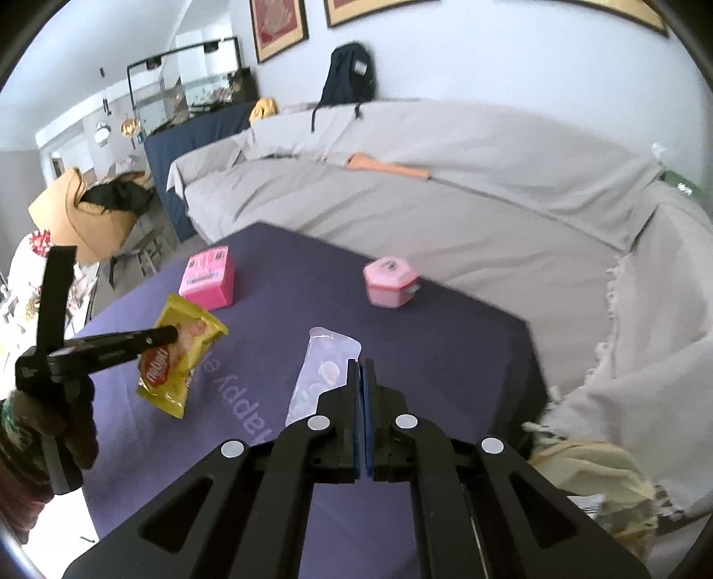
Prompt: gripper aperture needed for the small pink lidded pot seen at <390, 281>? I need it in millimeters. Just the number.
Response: 66

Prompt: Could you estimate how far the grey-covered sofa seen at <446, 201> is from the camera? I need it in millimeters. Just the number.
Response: 666

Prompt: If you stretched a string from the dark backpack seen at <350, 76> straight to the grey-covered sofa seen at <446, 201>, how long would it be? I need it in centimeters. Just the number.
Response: 86.3

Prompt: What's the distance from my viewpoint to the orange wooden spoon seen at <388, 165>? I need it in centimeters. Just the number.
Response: 93.8

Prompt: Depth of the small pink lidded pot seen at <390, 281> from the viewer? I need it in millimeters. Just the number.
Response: 326

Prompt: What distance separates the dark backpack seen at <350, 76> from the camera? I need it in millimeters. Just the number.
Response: 960

